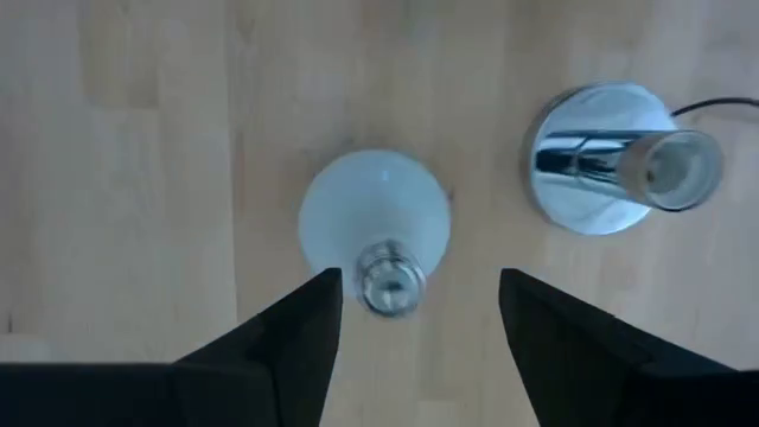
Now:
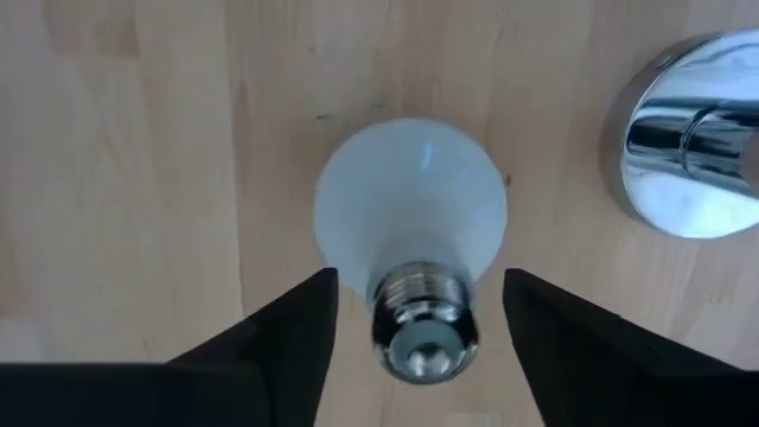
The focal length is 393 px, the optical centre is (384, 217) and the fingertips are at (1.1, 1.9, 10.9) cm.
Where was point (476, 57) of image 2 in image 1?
[419, 103]
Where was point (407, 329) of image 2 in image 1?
[378, 278]
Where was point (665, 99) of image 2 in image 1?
[559, 131]
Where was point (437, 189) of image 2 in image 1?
[393, 198]
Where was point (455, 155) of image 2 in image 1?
[408, 175]
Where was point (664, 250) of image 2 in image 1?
[576, 246]
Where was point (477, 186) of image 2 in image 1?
[425, 198]
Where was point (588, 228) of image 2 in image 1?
[516, 231]
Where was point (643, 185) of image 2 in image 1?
[551, 195]
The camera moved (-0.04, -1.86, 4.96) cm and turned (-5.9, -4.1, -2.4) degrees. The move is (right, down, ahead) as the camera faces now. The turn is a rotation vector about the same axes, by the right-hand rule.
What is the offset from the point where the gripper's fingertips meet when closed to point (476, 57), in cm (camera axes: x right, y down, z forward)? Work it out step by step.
Same point in image 1: (419, 103)
Lens distortion: small
Without the rotation = (419, 103) rotated by (5.9, 4.1, 2.4) degrees = (455, 59)
Disparity in x = 455 − 476 = -21 px
Pixels from centre = 455 − 384 = 71 px
Depth = (focal length × move right − pixels from centre × move ahead) ÷ disparity = (393 × (-0.04) − 71 × 4.96) ÷ (-21) = (-15.72 − 352.16) ÷ (-21) = -367.88 ÷ (-21) = 17.5 cm
Right of the camera = (x − centre x) × depth ÷ focal length = (476 − 384) × 17.5 ÷ 393 = 4.1 cm
Down from the camera = (y − centre y) × depth ÷ focal length = (57 − 217) × 17.5 ÷ 393 = -7.1 cm
From the fingertips = (right, down, depth) − fingertips = (4.1, -7.1, 17.5) − (1.1, 1.9, 10.9) = (3.0, -9.0, 6.6) cm
Between the fingers? no
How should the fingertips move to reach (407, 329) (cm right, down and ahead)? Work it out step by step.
Same point in image 1: (378, 278)
Lens distortion: small
Without the rotation = (378, 278) rotated by (5.9, 4.1, 2.4) degrees = (404, 237)
Disparity in y = 237 − 329 = -92 px
Pixels from centre = 237 − 217 = 20 px
Depth = (focal length × move down − pixels from centre × move ahead) ÷ disparity = (393 × (-1.86) − 20 × 4.96) ÷ (-92) = (-730.98 − 99.2) ÷ (-92) = -830.18 ÷ (-92) = 9.0 cm
Right of the camera = (x − centre x) × depth ÷ focal length = (407 − 384) × 9.0 ÷ 393 = 0.5 cm
Down from the camera = (y − centre y) × depth ÷ focal length = (329 − 217) × 9.0 ÷ 393 = 2.6 cm
From the fingertips = (right, down, depth) − fingertips = (0.5, 2.6, 9.0) − (1.1, 1.9, 10.9) = (-0.6, 0.7, -1.9) cm
Between the fingers? yes
